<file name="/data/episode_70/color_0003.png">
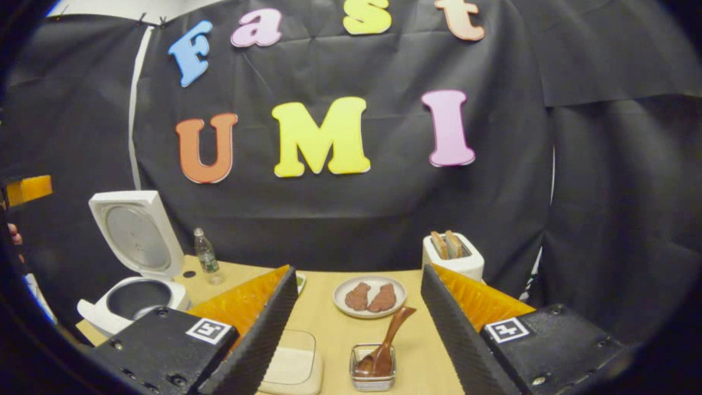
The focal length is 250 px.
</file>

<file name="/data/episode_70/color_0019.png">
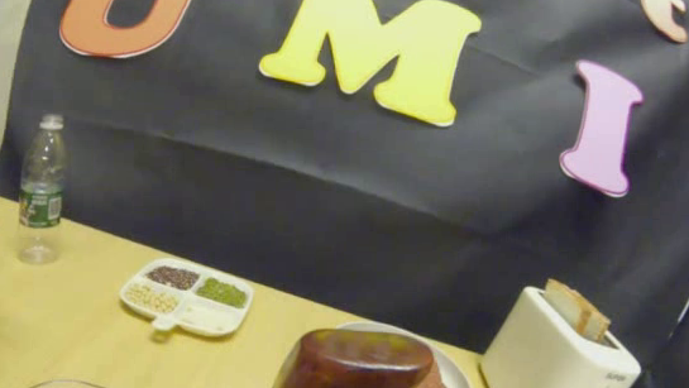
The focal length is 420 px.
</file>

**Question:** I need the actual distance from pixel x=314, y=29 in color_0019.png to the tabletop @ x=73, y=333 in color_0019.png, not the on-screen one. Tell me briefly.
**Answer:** About 67.8 cm apart.

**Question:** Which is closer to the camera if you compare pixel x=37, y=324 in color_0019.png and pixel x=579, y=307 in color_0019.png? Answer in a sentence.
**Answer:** The closer one is pixel x=37, y=324 in color_0019.png.

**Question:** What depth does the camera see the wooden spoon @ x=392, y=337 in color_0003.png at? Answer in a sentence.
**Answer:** I'd estimate 36.3 cm.

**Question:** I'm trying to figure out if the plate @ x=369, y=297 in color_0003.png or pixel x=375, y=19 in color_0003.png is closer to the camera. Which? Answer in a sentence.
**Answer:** The closer one is the plate @ x=369, y=297 in color_0003.png.

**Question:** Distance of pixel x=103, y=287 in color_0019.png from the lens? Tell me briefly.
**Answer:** Approximately 44.7 cm.

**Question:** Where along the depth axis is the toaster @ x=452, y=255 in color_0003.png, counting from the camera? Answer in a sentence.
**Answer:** The camera is 57.2 cm from the toaster @ x=452, y=255 in color_0003.png.

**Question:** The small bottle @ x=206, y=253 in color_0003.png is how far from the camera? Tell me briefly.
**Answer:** Roughly 68.2 cm.

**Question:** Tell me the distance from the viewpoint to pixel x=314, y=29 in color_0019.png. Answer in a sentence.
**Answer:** Pixel x=314, y=29 in color_0019.png sits about 71.1 cm away.

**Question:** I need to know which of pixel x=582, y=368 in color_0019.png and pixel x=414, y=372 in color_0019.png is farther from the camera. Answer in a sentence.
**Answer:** Pixel x=582, y=368 in color_0019.png is further.

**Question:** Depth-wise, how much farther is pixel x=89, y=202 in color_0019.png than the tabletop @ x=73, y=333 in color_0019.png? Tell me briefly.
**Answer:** About 35.0 cm further away.

